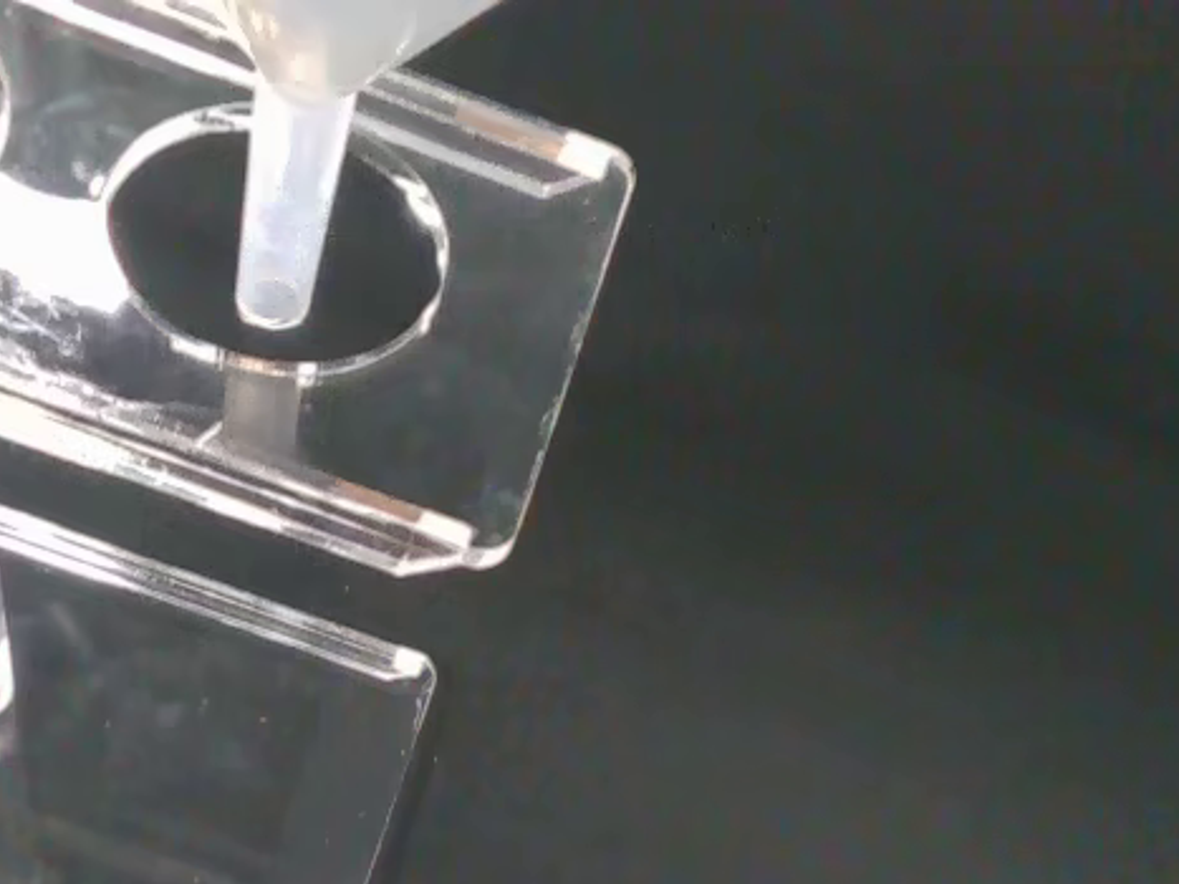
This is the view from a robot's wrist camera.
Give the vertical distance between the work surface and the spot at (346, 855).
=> 0 mm
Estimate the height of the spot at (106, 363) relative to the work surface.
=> 183 mm
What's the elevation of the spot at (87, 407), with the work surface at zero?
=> 182 mm
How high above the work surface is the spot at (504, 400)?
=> 185 mm
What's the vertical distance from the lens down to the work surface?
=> 343 mm
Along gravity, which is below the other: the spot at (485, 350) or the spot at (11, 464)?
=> the spot at (11, 464)
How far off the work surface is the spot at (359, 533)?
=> 181 mm
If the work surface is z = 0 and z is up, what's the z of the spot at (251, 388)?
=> 184 mm
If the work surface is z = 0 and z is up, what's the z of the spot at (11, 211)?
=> 183 mm
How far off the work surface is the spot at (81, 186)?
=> 183 mm
